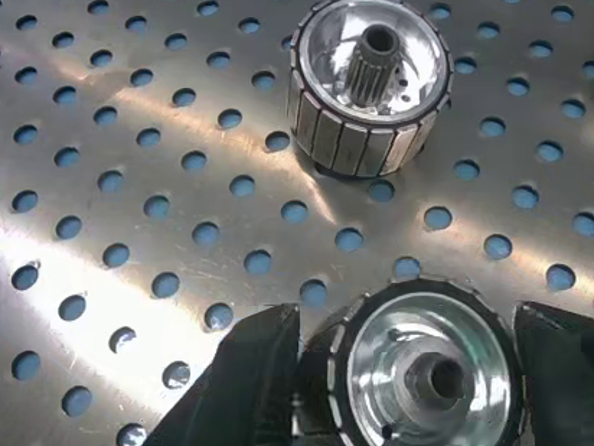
Prompt: distance from camera to the surface at (131, 326)?
A: 13.3 centimetres B: 19.0 centimetres
Response: A

Prompt: Compare the depth of the surface at (62, 329) and the surface at (271, 26); which is closer to the camera?
A: the surface at (62, 329) B: the surface at (271, 26)
Response: A

Prompt: Please report the distance between the lens and the surface at (413, 218).
A: 14.2 centimetres B: 23.0 centimetres
Response: A

Prompt: What's the camera's distance to the surface at (571, 413)?
A: 7.7 centimetres B: 16.6 centimetres
Response: A

Prompt: Seen from the camera, which is farther off, the surface at (91, 332) or the surface at (103, 189)?
A: the surface at (103, 189) B: the surface at (91, 332)
Response: A

